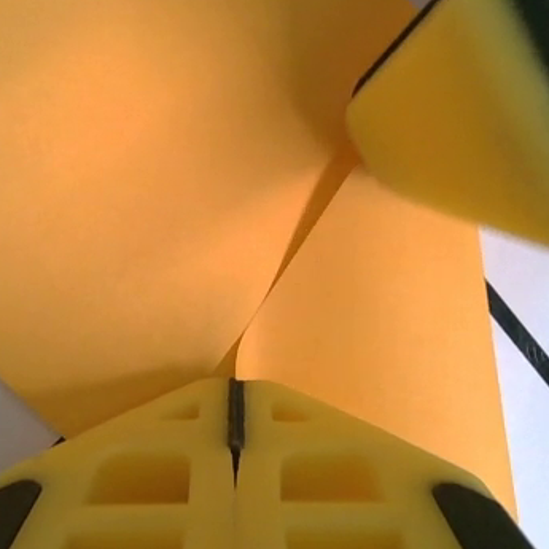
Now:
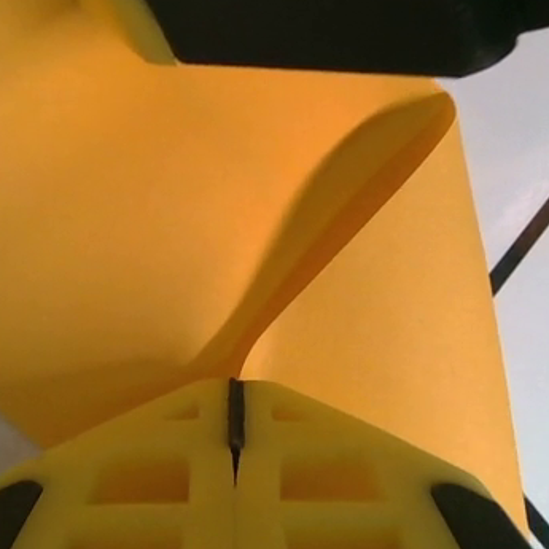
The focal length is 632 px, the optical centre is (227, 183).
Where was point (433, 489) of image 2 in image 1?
on the gripper
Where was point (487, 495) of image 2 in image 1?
on the gripper
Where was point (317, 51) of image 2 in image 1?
moved
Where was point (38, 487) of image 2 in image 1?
on the gripper
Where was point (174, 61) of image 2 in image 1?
moved
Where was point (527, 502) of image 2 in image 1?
[494, 294]
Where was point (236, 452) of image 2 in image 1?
on the gripper
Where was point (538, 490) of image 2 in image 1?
[507, 284]
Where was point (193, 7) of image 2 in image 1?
moved
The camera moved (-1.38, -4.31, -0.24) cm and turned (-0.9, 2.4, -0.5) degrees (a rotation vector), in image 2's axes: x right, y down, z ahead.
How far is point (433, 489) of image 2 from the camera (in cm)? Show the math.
Match in image 1: it moves with the camera, so can't triangulate
Depth ~ 6.3 cm
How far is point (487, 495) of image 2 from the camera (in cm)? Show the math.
Match in image 1: it moves with the camera, so can't triangulate
Depth ~ 6.2 cm
